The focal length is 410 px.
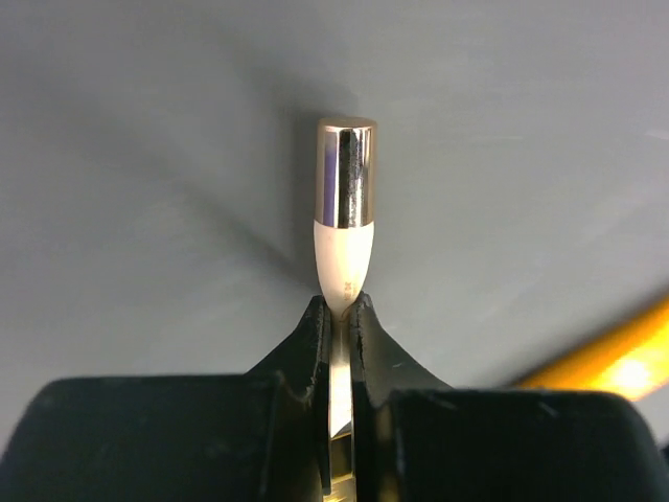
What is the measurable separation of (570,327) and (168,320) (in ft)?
0.578

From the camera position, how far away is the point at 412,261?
15.8 centimetres

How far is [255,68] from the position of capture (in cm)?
11.7

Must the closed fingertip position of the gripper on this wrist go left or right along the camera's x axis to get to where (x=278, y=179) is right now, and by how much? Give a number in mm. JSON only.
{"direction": "left", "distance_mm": 21}

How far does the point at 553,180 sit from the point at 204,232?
5.01 inches

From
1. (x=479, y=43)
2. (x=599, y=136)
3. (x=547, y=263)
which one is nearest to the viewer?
(x=479, y=43)

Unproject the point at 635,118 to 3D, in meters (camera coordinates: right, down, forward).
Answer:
(0.105, -0.047, 0.143)

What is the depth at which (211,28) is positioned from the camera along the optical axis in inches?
4.36

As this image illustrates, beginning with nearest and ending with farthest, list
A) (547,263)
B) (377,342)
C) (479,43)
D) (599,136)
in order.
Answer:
(377,342), (479,43), (599,136), (547,263)

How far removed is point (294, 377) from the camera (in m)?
0.077

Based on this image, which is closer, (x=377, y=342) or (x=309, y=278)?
(x=377, y=342)

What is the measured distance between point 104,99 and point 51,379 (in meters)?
0.113

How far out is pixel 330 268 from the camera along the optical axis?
12.5 centimetres

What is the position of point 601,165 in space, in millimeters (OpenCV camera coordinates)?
(97, -32, 150)

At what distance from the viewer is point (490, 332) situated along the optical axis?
18.3 cm

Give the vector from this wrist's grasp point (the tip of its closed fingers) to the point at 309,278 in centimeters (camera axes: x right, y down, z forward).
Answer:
(-1.2, -0.9, 0.5)

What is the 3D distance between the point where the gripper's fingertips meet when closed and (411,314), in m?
0.036

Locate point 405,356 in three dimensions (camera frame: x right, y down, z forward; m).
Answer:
(0.014, 0.023, 0.089)

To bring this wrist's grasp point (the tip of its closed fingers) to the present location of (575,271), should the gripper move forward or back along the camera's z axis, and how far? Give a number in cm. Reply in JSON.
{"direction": "forward", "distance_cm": 2.4}

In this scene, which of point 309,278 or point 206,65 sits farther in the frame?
point 309,278

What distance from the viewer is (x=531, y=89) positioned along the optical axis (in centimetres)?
13.2

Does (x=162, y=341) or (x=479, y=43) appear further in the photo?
(x=162, y=341)

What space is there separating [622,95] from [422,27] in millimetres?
76

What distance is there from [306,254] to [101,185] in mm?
70

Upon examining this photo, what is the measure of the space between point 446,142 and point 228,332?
0.353 ft

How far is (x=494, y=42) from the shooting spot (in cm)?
12.4

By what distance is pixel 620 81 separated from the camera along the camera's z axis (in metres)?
0.136
